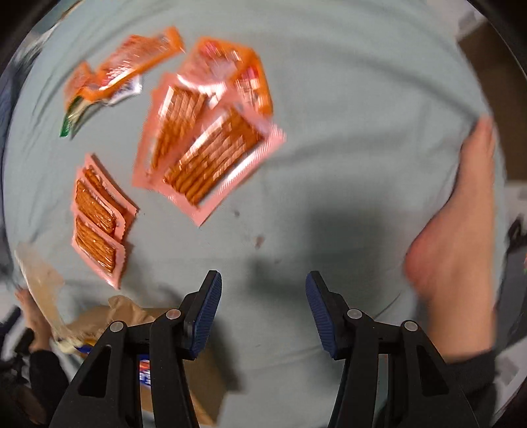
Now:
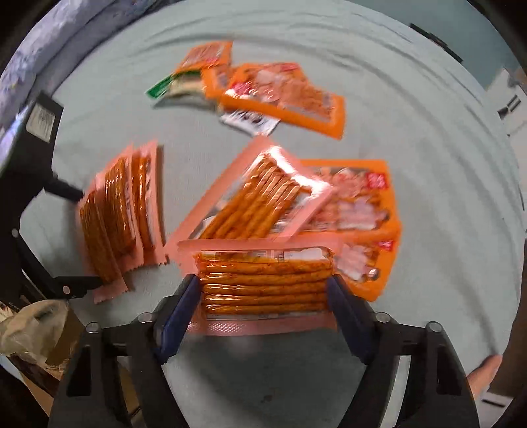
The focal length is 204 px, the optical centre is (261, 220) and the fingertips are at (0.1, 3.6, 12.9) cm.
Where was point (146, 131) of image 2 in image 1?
[78, 155]
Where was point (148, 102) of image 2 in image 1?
[66, 140]
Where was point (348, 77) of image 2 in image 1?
[170, 12]
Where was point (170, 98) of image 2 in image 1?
[76, 125]
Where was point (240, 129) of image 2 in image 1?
[124, 98]
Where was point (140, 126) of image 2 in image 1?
[73, 155]
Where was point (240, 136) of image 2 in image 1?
[128, 101]
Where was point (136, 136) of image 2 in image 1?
[76, 162]
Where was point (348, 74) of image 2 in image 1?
[170, 10]
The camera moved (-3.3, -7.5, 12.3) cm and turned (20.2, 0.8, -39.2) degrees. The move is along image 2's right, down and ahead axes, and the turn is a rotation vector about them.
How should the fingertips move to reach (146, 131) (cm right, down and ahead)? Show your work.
Match in image 1: (78, 155)
Lens distortion: too large to triangulate
Estimated depth ≈ 14.4 cm
Right of the camera ≈ -10.0 cm
Down from the camera ≈ -7.8 cm
Offset = (right, down, depth) - fingertips = (-10.0, -7.8, 14.4) - (0.1, 3.6, 12.9) = (-10.1, -11.4, 1.5) cm
Between the fingers? no
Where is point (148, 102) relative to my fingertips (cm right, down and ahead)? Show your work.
Match in image 1: (66, 140)
Lens distortion: too large to triangulate
Estimated depth ≈ 15.7 cm
Right of the camera ≈ -11.4 cm
Down from the camera ≈ -11.9 cm
Offset = (right, down, depth) - fingertips = (-11.4, -11.9, 15.7) - (0.1, 3.6, 12.9) = (-11.5, -15.5, 2.8) cm
Between the fingers? no
